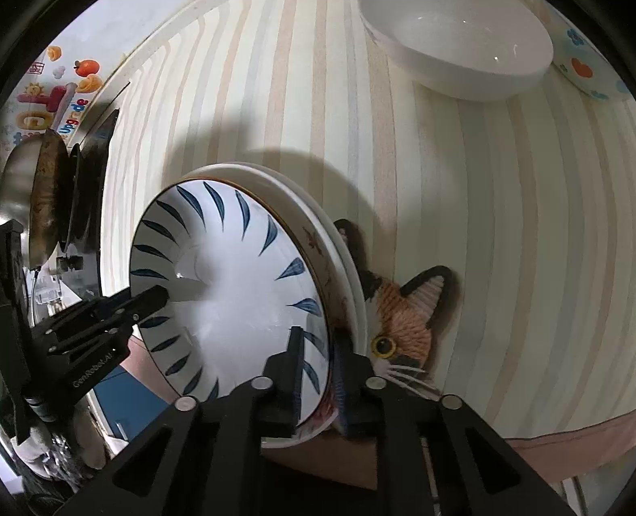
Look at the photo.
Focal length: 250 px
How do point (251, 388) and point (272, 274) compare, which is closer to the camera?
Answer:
Point (251, 388)
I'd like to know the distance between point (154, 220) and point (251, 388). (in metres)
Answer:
Approximately 0.149 metres
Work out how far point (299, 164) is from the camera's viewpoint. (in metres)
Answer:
Approximately 0.176 metres
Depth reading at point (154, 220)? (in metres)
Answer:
Approximately 0.157 metres
